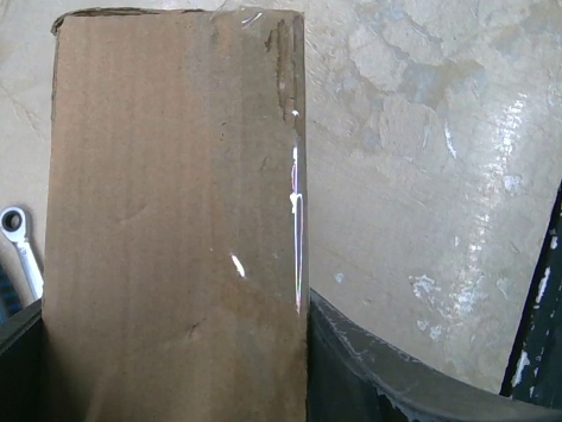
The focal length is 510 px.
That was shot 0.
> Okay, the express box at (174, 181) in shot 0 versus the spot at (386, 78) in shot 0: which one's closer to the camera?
the express box at (174, 181) in shot 0
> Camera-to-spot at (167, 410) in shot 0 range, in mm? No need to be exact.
108 millimetres
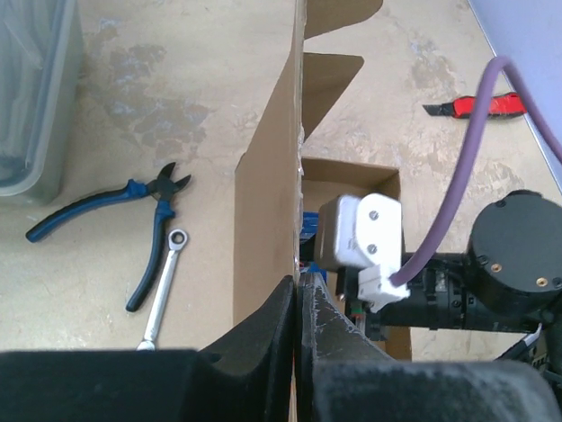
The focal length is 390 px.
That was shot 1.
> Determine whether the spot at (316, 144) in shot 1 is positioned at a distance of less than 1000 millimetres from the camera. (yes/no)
yes
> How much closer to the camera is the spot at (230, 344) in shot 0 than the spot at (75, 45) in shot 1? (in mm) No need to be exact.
259 millimetres
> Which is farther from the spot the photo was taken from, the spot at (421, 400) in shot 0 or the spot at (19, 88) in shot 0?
the spot at (19, 88) in shot 0
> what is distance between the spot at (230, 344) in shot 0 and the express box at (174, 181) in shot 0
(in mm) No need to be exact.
38 millimetres
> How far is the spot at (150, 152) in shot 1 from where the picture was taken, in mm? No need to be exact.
429 millimetres
